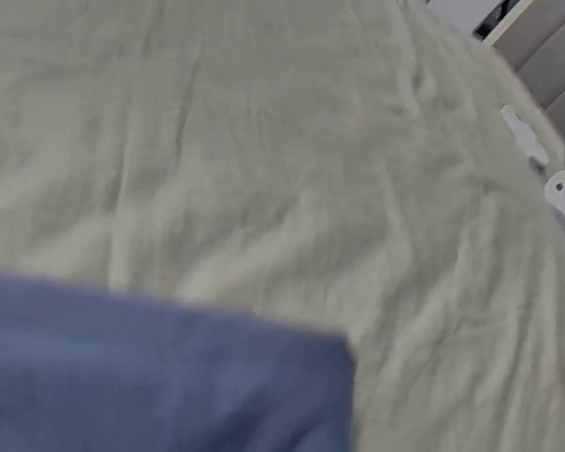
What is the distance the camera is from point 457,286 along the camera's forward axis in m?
0.31

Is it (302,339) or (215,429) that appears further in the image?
(302,339)

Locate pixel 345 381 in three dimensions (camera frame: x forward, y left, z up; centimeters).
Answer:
(19.8, -3.4, -8.2)

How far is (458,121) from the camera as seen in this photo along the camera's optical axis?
1.818ft

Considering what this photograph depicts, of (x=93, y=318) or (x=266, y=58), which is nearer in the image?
(x=93, y=318)

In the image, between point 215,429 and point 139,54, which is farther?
point 139,54

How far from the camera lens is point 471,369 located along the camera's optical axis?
0.868 feet

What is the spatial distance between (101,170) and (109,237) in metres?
0.04

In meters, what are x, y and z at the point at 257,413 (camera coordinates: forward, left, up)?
(0.158, 0.011, -0.080)

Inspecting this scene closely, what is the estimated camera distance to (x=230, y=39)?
0.36 metres

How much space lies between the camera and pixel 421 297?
0.923ft

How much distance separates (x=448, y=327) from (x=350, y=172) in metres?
0.15

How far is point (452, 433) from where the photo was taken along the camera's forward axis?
0.723ft

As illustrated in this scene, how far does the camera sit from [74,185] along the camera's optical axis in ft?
0.64

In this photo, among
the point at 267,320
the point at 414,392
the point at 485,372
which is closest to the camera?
the point at 267,320

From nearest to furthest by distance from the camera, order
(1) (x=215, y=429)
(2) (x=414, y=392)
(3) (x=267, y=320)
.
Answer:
(1) (x=215, y=429) → (3) (x=267, y=320) → (2) (x=414, y=392)

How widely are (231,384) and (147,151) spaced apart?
14.7cm

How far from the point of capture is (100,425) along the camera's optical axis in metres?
0.13

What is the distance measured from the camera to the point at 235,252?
0.22m

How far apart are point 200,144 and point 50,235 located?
0.379 ft

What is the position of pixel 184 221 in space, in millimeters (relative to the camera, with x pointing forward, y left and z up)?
(217, 54, 3)

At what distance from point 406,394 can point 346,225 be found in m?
0.12

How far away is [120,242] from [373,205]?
19.8cm
